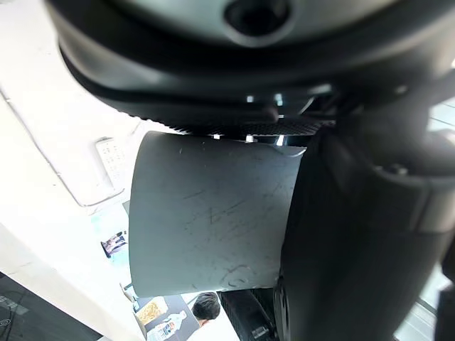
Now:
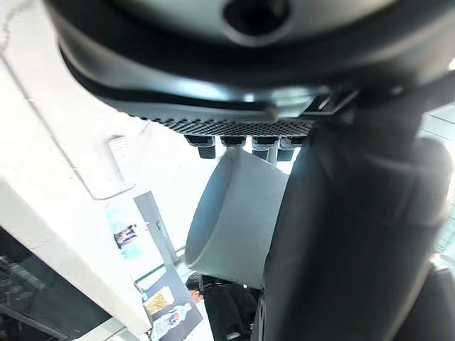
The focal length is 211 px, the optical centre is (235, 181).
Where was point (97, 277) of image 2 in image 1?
[87, 299]
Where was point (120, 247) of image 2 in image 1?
[109, 256]
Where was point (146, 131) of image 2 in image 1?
[136, 132]
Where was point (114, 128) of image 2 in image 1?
[102, 130]
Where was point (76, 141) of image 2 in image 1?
[59, 145]
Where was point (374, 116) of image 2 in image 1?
on the gripper
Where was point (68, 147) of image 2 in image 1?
[51, 151]
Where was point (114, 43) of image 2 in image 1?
on the gripper
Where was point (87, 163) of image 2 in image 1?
[72, 168]
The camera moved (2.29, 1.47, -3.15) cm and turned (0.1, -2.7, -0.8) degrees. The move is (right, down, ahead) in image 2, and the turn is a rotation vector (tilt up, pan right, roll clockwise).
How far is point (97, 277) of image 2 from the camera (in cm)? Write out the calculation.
Match in image 1: (87, 299)
Lens distortion: small
Without the rotation = (87, 299) rotated by (-0.1, 2.7, 0.8) degrees = (100, 294)
Disparity in y = 294 - 277 = 17 px
Pixels from centre = 294 - 181 = 113 px
Depth = (focal length × move down - pixels from centre × move ahead) / disparity = (211 × 1.47 - 113 × (-3.15)) / 17 = (310.17 - (-355.95)) / 17 = 666.12 / 17 = 39.2 cm
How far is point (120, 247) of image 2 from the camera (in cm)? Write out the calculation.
Match in image 1: (109, 256)
Lens distortion: small
Without the rotation = (109, 256) rotated by (-0.1, 2.7, 0.8) degrees = (121, 253)
Disparity in y = 253 - 247 = 6 px, too small to triangulate
Depth ≈ 95.3 cm
